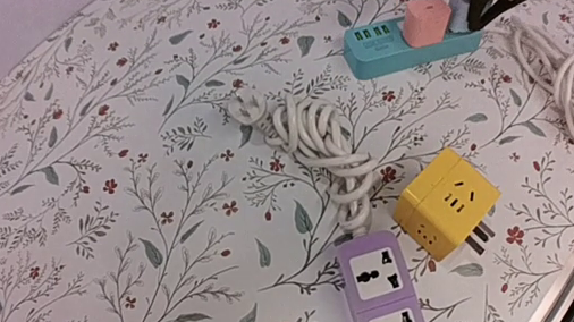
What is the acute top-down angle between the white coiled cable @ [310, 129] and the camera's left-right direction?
48 degrees.
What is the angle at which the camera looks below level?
62 degrees.
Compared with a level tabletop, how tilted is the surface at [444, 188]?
1 degree.
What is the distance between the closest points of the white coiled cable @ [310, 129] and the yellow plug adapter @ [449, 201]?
1.9 centimeters.
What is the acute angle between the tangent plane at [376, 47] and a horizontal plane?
5 degrees.
